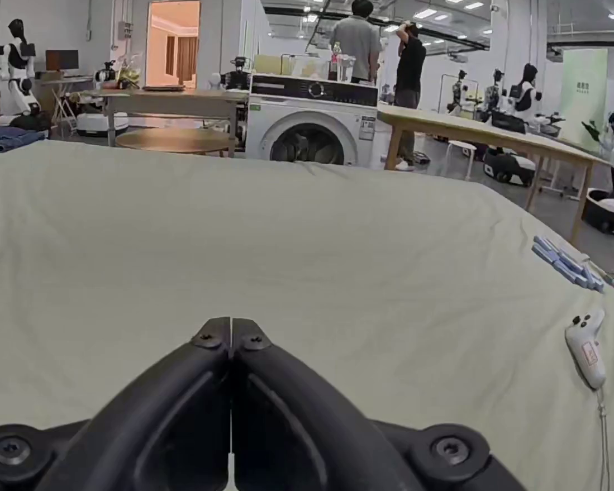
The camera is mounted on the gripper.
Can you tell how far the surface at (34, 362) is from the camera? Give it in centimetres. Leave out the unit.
21.2

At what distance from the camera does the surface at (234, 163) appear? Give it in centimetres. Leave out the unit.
90.3

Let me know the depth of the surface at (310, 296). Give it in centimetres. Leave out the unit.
40.5

